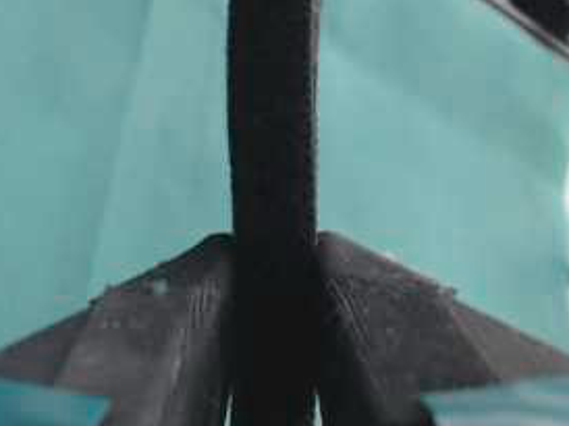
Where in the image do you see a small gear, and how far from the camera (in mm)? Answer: I'd need a view that shows the small gear, and this one doesn't.
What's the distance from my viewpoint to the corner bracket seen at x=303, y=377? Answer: No corner bracket in view, so I can't say.
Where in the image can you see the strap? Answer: x=275, y=144
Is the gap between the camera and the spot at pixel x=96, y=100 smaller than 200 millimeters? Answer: no
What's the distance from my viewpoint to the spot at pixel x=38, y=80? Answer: Maybe 446 millimeters.
